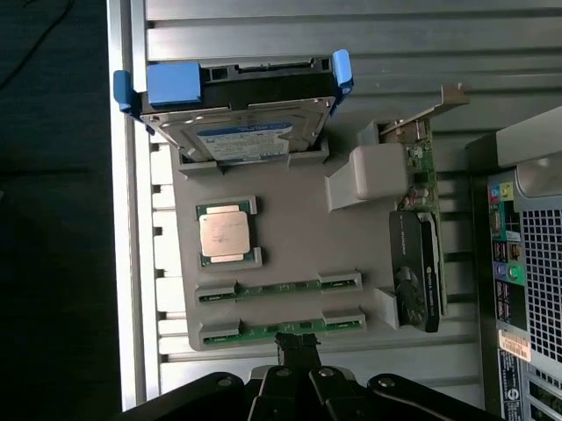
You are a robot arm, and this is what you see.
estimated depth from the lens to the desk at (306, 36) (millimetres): 335
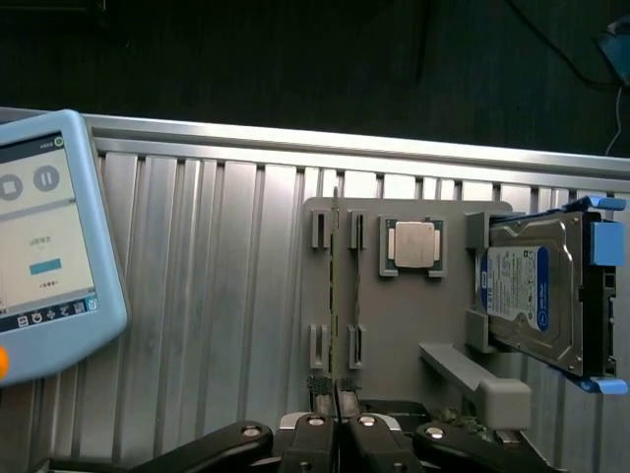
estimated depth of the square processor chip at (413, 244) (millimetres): 366
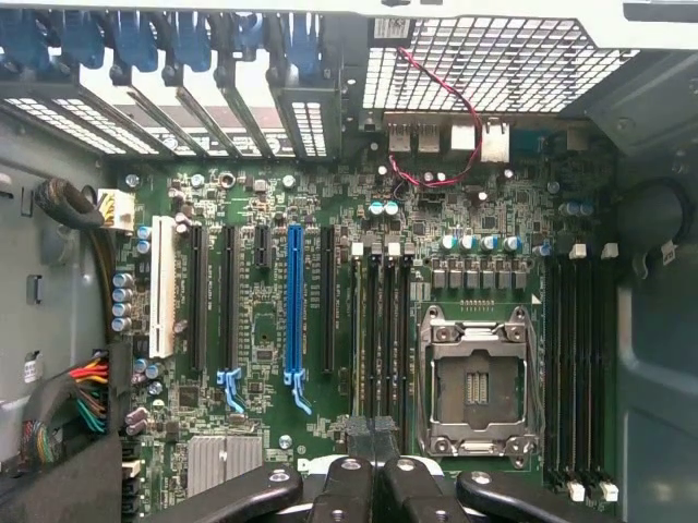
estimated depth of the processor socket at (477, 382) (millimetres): 273
